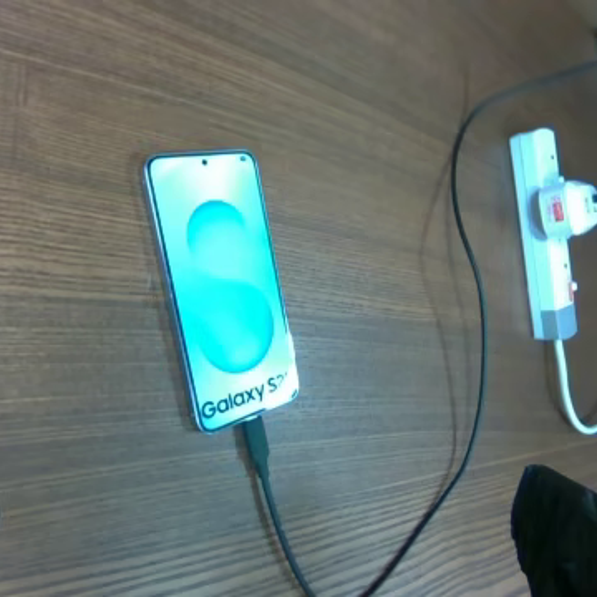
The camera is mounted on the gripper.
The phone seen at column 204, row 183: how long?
It comes to about 6 inches.
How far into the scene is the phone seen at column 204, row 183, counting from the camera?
That's 11 inches.
